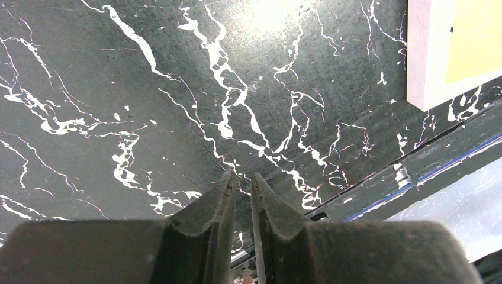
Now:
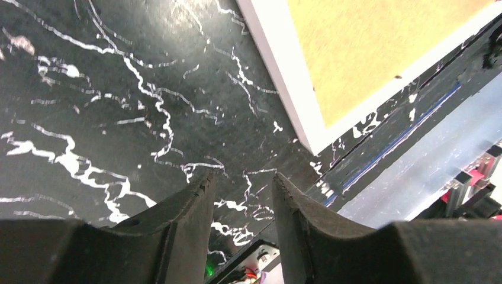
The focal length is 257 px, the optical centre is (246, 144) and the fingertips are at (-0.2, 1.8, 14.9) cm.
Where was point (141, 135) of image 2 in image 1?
[273, 45]
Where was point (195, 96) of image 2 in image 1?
[327, 19]
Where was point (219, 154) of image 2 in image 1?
[325, 90]
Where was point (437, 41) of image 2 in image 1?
out of view
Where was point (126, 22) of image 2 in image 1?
out of view
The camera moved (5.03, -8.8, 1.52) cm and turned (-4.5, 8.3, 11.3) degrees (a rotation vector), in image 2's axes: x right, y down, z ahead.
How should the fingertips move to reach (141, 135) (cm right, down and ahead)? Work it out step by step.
Same point in image 1: (273, 45)
Lens distortion: small
Without the rotation = (273, 45) rotated by (4.5, -8.3, -11.3) degrees = (214, 21)
Parallax in y = 21 - 135 = -114 px
Pixels from centre = 21 - 144 = -123 px
Depth = (focal length * move down - pixels from centre * move ahead) / parallax = (257 * (-8.8) - (-123) * 1.52) / (-114) = (-2261.6 - (-186.96)) / (-114) = -2074.64 / (-114) = 18.2 cm
Right of the camera = (x - centre x) * depth / focal length = (141 - 246) * 18.2 / 257 = -7.4 cm
Down from the camera = (y - centre y) * depth / focal length = (135 - 144) * 18.2 / 257 = -0.6 cm
Offset = (right, down, depth) - fingertips = (-7.4, -0.6, 18.2) - (-0.2, 1.8, 14.9) = (-7.2, -2.4, 3.3) cm
Between the fingers? no
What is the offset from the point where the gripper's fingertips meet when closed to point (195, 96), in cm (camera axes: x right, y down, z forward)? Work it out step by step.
Same point in image 1: (327, 19)
Lens distortion: small
Without the rotation = (327, 19) rotated by (4.5, -8.3, -11.3) degrees = (262, -13)
Parallax in y = -13 - 96 = -109 px
Pixels from centre = -13 - 144 = -157 px
Depth = (focal length * move down - pixels from centre * move ahead) / parallax = (257 * (-8.8) - (-157) * 1.52) / (-109) = (-2261.6 - (-238.64)) / (-109) = -2022.96 / (-109) = 18.6 cm
Right of the camera = (x - centre x) * depth / focal length = (195 - 246) * 18.6 / 257 = -3.7 cm
Down from the camera = (y - centre y) * depth / focal length = (96 - 144) * 18.6 / 257 = -3.5 cm
Offset = (right, down, depth) - fingertips = (-3.7, -3.5, 18.6) - (-0.2, 1.8, 14.9) = (-3.5, -5.3, 3.7) cm
Between the fingers? no
